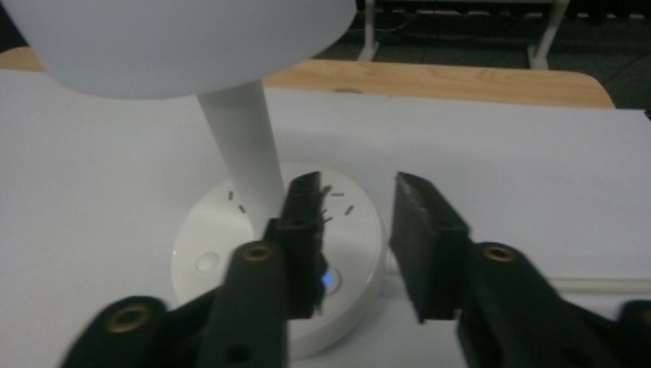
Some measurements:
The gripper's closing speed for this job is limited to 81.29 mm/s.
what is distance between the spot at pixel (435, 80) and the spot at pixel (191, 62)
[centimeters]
34.1

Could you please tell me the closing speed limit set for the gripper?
The closing speed limit is 81.29 mm/s.

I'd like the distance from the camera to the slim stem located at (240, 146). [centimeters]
12.8

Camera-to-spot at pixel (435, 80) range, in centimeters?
36.4

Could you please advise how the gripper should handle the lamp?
Gently, gripping its upright stem

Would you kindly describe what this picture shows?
A black two-jawed gripper is held over a white desk lamp with a round base, standing on a white-covered table with a light wood edge.

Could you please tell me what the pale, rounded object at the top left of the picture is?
The lamp's white shade

